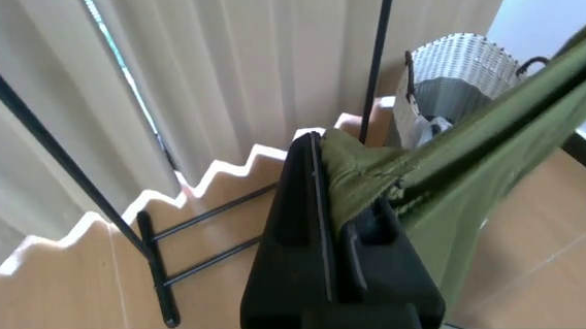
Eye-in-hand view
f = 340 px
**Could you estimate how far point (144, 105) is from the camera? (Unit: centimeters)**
Somewhere near 87.2 cm.

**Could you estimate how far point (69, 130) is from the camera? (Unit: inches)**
Estimated at 33.5 in.

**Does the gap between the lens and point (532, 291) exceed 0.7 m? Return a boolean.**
True

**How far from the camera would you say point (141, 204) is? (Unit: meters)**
Depth: 1.175 m.

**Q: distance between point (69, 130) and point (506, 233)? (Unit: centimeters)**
Close to 130.3 cm.

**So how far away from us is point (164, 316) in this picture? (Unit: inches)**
That's 37.1 in.

